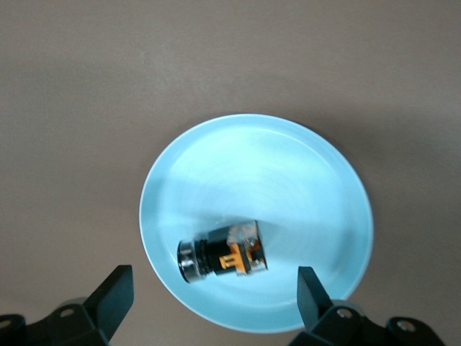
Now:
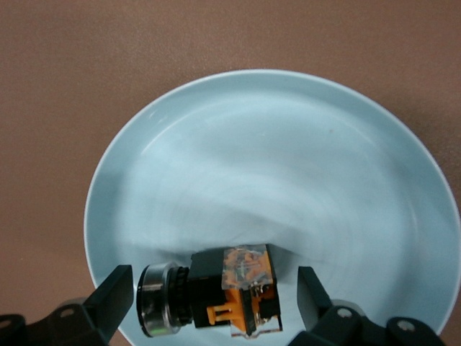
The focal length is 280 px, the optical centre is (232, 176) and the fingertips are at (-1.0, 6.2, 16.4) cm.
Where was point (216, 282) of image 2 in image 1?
[223, 242]
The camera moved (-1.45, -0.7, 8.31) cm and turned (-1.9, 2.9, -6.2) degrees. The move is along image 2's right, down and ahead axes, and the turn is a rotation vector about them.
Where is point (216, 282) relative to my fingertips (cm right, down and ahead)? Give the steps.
In image 1: (223, 242)
Lens distortion: small
With the camera's turn undone = (223, 242) rotated by (1.9, -2.9, 6.2) degrees = (202, 230)
Shift in y = 230 - 282 = -52 px
Pixels from centre = 230 - 176 = 54 px
Depth = (focal length * move down - pixels from centre * move ahead) / shift = (280 * (-0.7) - 54 * 8.31) / (-52) = (-196 - 448.74) / (-52) = -644.74 / (-52) = 12.4 cm
Right of the camera = (x - centre x) * depth / focal length = (216 - 232) * 12.4 / 280 = -0.7 cm
Down from the camera = (y - centre y) * depth / focal length = (282 - 176) * 12.4 / 280 = 4.7 cm
Offset = (right, down, depth) - fingertips = (-0.7, 4.7, 12.4) - (-1.0, 6.2, 16.4) = (0.3, -1.5, -4.0) cm
Between the fingers? no
